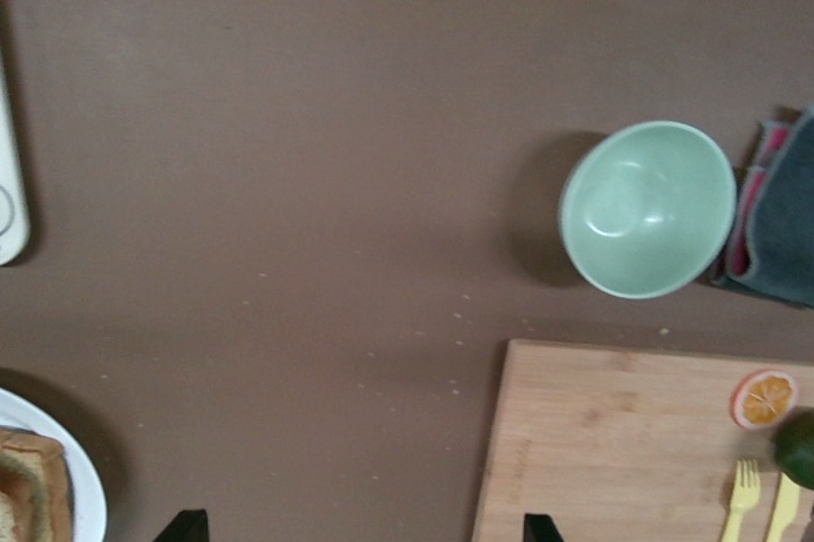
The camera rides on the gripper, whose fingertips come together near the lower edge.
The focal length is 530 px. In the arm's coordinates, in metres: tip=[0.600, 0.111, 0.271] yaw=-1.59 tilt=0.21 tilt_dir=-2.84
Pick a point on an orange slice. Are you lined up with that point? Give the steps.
Orange slice: at (765, 398)
Going straight down, the gripper lands at: (366, 301)
Gap right in the image ≈ 0.345 m
Gap up in the image ≈ -0.091 m
Image right, in the arm's axes = (cos(yaw), sin(yaw)) = (cos(-1.59), sin(-1.59)) = (-0.019, -1.000)
Image up, in the arm's axes = (-sin(yaw), cos(yaw)) = (1.000, -0.019)
Move = gap right × image right + gap up × image up = 0.345 × (-0.019, -1.000) + (-0.091) × (1.000, -0.019) = (-0.098, -0.343) m
New position = tip + move = (0.600, 0.111) + (-0.098, -0.343) = (0.502, -0.232) m
Distance to move = √((-0.098)² + (-0.343)²) = 0.357 m
Lined up (within 0.02 m)? 0.357 ≥ 0.02, so no
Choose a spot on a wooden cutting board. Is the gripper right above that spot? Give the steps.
Wooden cutting board: at (618, 440)
Going straight down, the gripper lands at: (366, 301)
Gap right in the image ≈ 0.219 m
Gap up in the image ≈ -0.131 m
Image right, in the arm's axes = (cos(yaw), sin(yaw)) = (cos(-1.59), sin(-1.59)) = (-0.019, -1.000)
Image up, in the arm's axes = (-sin(yaw), cos(yaw)) = (1.000, -0.019)
Move = gap right × image right + gap up × image up = 0.219 × (-0.019, -1.000) + (-0.131) × (1.000, -0.019) = (-0.135, -0.217) m
New position = tip + move = (0.600, 0.111) + (-0.135, -0.217) = (0.465, -0.106) m
Distance to move = √((-0.135)² + (-0.217)²) = 0.256 m
Lined up (within 0.02 m)? 0.256 ≥ 0.02, so no
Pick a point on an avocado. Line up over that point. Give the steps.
Avocado: at (807, 439)
Going straight down, the gripper lands at: (366, 301)
Gap right in the image ≈ 0.362 m
Gap up in the image ≈ -0.115 m
Image right, in the arm's axes = (cos(yaw), sin(yaw)) = (cos(-1.59), sin(-1.59)) = (-0.019, -1.000)
Image up, in the arm's axes = (-sin(yaw), cos(yaw)) = (1.000, -0.019)
Move = gap right × image right + gap up × image up = 0.362 × (-0.019, -1.000) + (-0.115) × (1.000, -0.019) = (-0.122, -0.360) m
New position = tip + move = (0.600, 0.111) + (-0.122, -0.360) = (0.478, -0.249) m
Distance to move = √((-0.122)² + (-0.360)²) = 0.380 m
Lined up before the move (within 0.02 m)? 0.380 ≥ 0.02, so no
